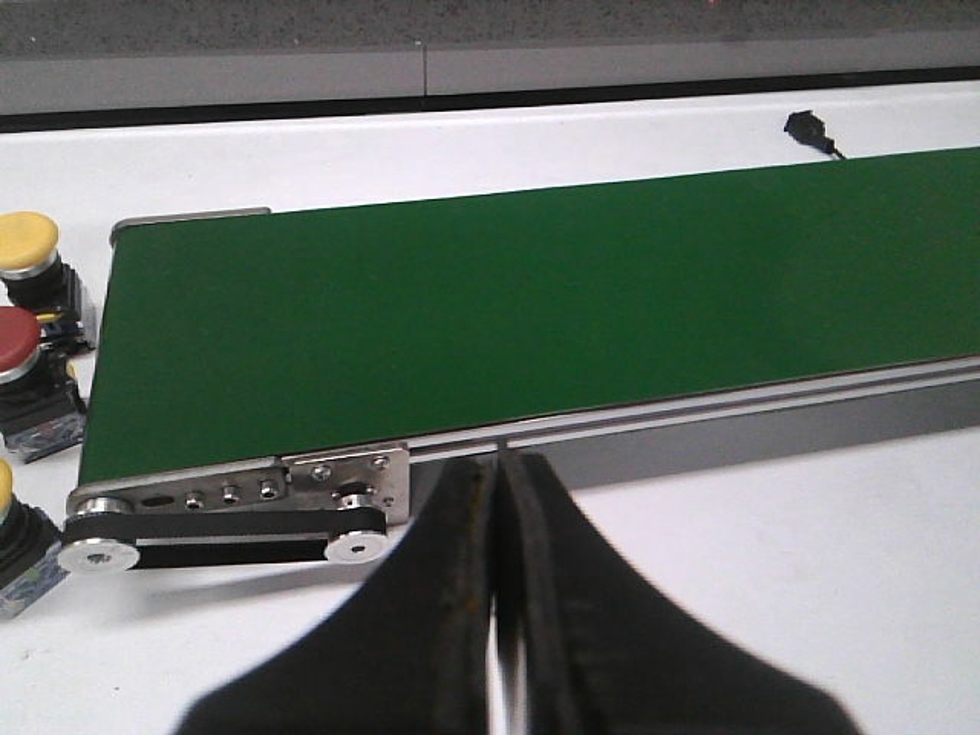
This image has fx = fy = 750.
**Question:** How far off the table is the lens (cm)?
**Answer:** 34.3cm.

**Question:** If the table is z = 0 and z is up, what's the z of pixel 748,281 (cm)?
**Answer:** 7.0cm.

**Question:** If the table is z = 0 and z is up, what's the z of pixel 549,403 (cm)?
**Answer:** 7.0cm.

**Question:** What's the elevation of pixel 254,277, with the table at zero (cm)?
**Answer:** 6.9cm.

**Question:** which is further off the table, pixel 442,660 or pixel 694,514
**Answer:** Pixel 442,660.

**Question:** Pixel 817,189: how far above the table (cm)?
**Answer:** 6.9cm.

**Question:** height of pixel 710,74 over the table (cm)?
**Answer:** 1.5cm.

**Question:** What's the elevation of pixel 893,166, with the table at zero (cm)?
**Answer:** 7.0cm.

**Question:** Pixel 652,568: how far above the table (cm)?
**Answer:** 0.0cm.

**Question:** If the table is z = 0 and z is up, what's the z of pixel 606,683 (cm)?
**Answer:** 28.1cm.

